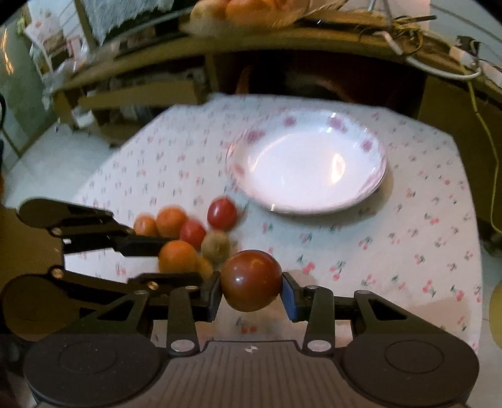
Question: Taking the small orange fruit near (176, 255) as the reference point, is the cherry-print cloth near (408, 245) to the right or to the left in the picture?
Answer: Right.

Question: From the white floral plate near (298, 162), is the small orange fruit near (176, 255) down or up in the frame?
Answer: Down.

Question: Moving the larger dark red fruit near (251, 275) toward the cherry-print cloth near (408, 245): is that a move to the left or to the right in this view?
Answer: Right.

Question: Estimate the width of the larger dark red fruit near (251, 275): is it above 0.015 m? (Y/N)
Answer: Y.

